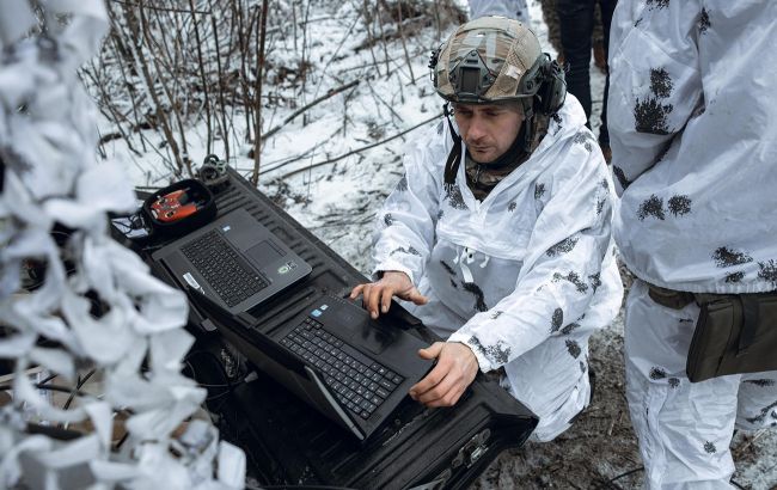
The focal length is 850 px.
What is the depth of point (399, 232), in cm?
189.0
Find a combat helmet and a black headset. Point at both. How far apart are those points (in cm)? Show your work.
Combat helmet: pixel (496, 75), depth ~ 160.1 cm
Black headset: pixel (550, 86), depth ~ 164.7 cm
Gap in the image plane ~ 11.1 cm
Depth gap = 164.7 - 160.1 = 4.6 cm
Straight-line distance = sqrt(gap in the image plane**2 + depth gap**2) = sqrt(11.1**2 + 4.6**2) = 12.0 cm
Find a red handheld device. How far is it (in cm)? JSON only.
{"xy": [173, 206], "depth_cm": 192.8}
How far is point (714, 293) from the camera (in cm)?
147.5
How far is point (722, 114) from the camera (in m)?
1.330
